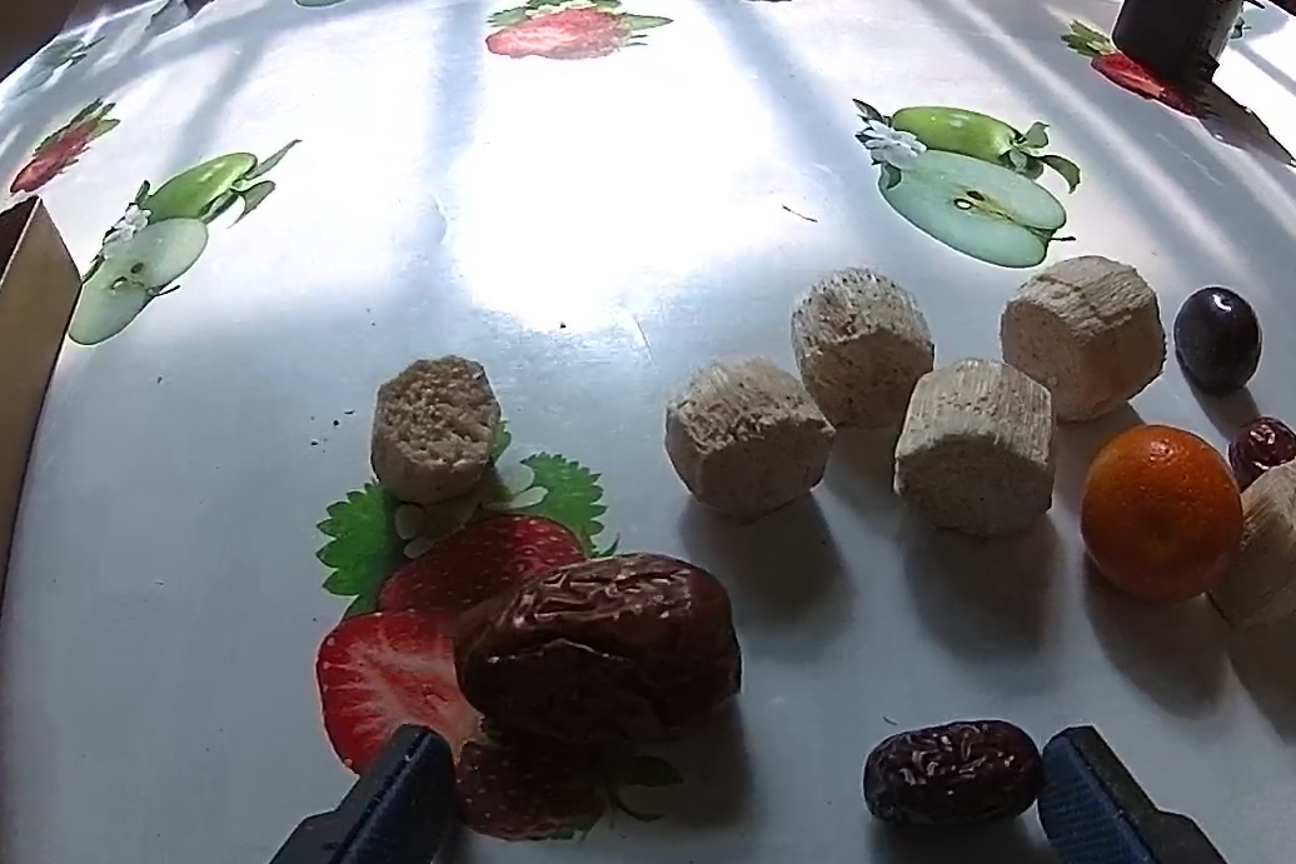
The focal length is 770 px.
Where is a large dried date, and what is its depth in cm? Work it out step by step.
Pixel: (622, 647)
Endpoints: (580, 564), (613, 741)
Span in the image = sqrt((613 - 580)^2 + (741 - 564)^2) = 180 px
Actual span: about 2.7 cm
Depth = focal length * actual span / span in the image = 770 * 2.7 / 180 = 11.6 cm
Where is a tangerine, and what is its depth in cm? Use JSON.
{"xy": [1164, 512], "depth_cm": 12.4}
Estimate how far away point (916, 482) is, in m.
0.14
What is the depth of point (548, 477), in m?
0.15
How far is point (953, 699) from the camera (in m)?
0.13
